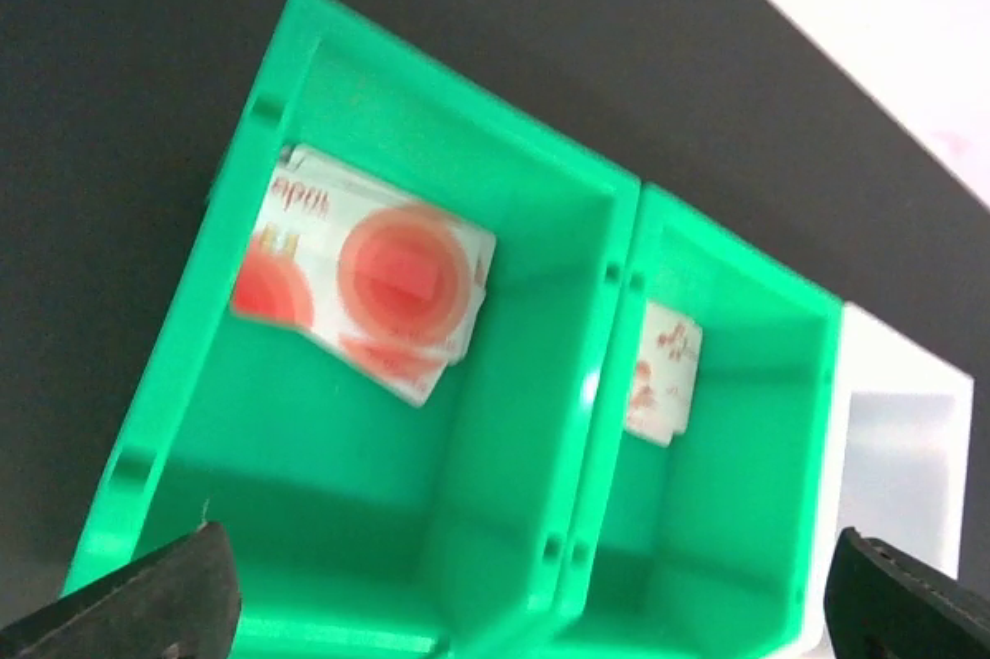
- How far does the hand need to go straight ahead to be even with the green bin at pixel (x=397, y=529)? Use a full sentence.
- The fingertips would come level with the green bin at pixel (x=397, y=529) after a forward move of 11.7 centimeters.
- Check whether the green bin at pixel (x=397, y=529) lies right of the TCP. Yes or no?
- No.
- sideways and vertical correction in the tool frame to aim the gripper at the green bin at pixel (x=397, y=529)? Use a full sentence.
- To line the gripper up with the green bin at pixel (x=397, y=529) in its own frame, it should move 5.2 centimeters to the left and 9.7 centimeters down.
